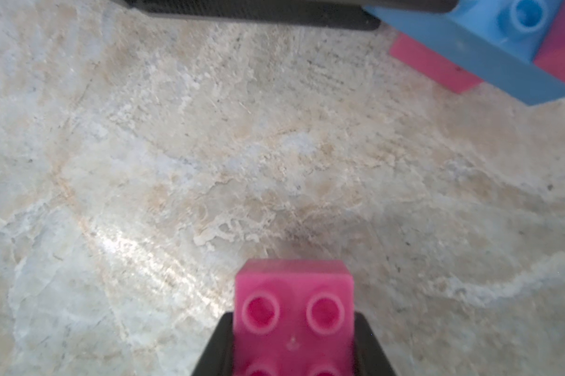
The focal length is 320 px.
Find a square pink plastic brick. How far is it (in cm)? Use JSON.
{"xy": [294, 297], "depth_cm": 8.6}
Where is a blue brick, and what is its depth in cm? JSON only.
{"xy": [487, 36], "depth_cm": 8.3}
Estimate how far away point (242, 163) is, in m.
0.125
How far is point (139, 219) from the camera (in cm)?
12.5
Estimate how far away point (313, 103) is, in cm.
12.5
